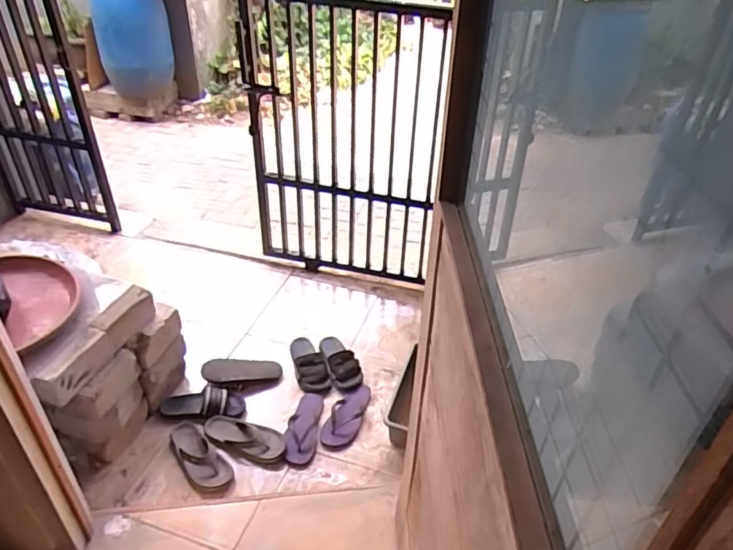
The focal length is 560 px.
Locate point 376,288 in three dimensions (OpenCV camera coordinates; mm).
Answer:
(46, 59, 2433)

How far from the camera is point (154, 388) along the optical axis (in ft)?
6.05

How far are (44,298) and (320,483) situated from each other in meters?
1.00

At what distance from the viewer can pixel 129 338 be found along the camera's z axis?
5.590 feet

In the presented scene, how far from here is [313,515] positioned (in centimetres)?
154.6

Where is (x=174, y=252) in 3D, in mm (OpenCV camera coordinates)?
(-909, -109, 2704)

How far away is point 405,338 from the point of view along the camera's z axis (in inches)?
89.58

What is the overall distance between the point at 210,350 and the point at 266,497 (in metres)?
0.84

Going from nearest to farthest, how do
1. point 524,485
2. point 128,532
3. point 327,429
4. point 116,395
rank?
point 524,485
point 128,532
point 116,395
point 327,429

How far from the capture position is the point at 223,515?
5.053 feet

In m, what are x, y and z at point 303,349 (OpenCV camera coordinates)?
(-0.238, 0.282, 2.129)

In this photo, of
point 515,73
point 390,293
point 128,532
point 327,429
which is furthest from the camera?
point 390,293

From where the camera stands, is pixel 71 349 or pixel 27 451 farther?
pixel 71 349

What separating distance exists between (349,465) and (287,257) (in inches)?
43.88

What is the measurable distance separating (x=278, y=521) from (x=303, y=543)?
93mm

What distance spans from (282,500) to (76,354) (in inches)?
27.18

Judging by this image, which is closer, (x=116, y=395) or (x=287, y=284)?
(x=116, y=395)

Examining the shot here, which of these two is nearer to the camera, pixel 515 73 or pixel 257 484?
pixel 257 484

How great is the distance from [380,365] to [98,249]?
4.869 ft

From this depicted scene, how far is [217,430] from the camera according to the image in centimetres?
182.2

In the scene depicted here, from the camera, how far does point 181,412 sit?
1.87m

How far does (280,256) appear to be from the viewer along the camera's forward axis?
102.10 inches

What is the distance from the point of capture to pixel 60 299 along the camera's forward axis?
5.610 ft
